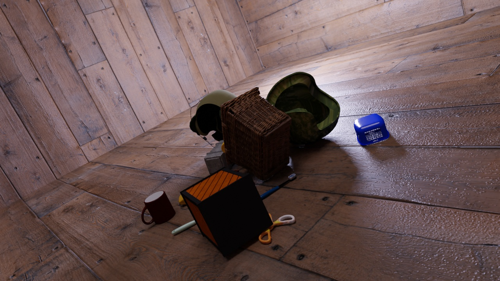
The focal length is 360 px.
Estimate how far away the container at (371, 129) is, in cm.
112.2
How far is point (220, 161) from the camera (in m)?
1.325
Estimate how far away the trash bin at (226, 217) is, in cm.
89.7
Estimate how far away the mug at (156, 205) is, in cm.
116.6
